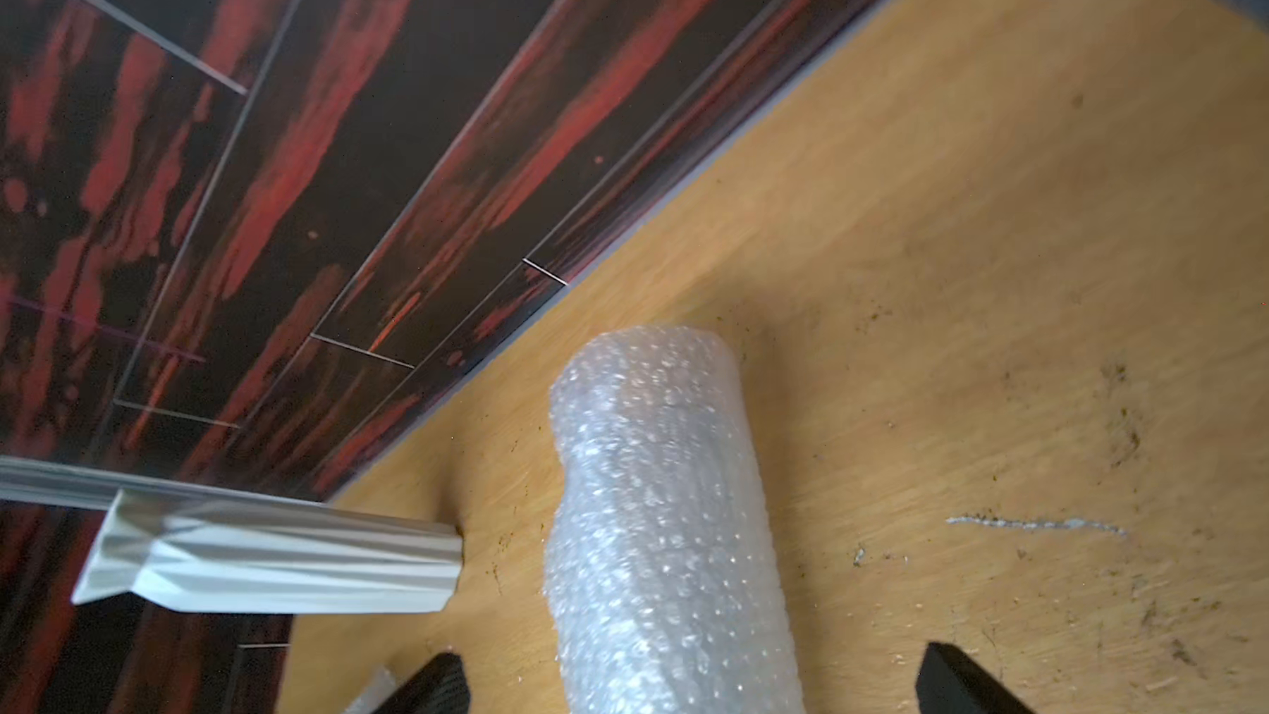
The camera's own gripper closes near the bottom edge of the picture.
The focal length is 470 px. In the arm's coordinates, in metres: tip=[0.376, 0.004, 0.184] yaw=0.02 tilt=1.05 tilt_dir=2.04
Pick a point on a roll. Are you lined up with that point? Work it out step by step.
Roll: at (658, 557)
Going straight down, the gripper lands at: (911, 661)
Offset right in the picture ≈ -0.072 m
Offset up in the picture ≈ 0.036 m
Picture right, in the arm's axes = (cos(yaw), sin(yaw)) = (cos(0.02), sin(0.02)) = (1.000, 0.020)
Picture up, in the arm's axes = (-sin(yaw), cos(yaw)) = (-0.020, 1.000)
Move = offset right × picture right + offset up × picture up = -0.072 × (1.000, 0.020) + 0.036 × (-0.020, 1.000) = (-0.073, 0.035) m
New position = tip + move = (0.376, 0.004) + (-0.073, 0.035) = (0.303, 0.039) m
Length of the move = √((-0.073)² + 0.035²) = 0.081 m
Lined up (within 0.02 m)? 0.081 ≥ 0.02, so no
